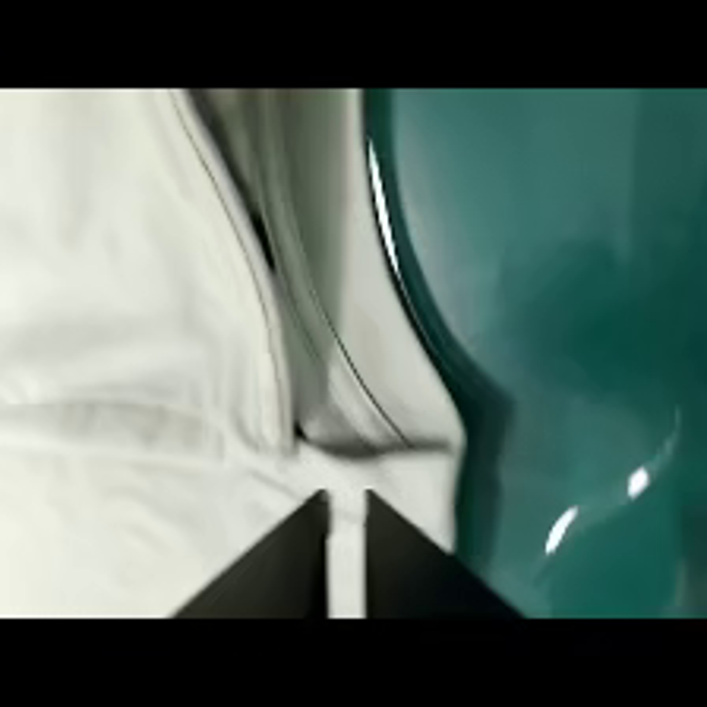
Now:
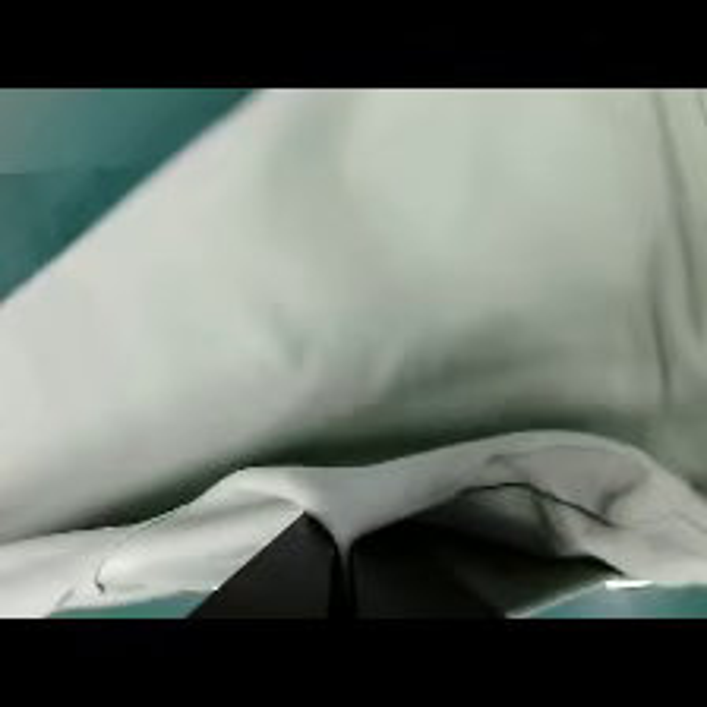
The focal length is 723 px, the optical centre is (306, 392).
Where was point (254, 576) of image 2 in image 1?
on the gripper
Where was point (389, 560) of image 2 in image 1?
on the gripper
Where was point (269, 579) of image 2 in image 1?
on the gripper
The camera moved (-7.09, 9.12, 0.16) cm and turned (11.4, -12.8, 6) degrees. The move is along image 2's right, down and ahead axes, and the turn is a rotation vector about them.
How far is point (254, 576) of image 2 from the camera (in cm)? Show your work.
In image 1: it moves with the camera, so can't triangulate
Depth by eye: about 12.0 cm
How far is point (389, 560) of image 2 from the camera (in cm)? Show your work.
In image 1: it moves with the camera, so can't triangulate
Depth by eye: about 12.5 cm
